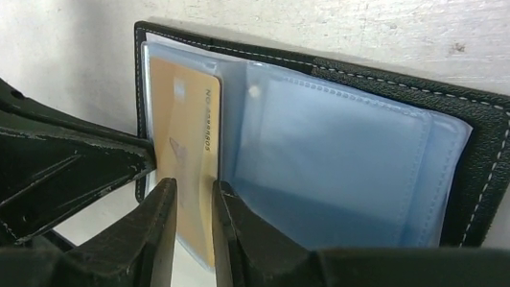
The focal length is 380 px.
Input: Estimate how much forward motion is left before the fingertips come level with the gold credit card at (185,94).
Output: 3.3cm.
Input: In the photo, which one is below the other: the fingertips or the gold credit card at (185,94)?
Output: The fingertips.
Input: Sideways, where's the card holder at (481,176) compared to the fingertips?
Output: Right: 7.3cm.
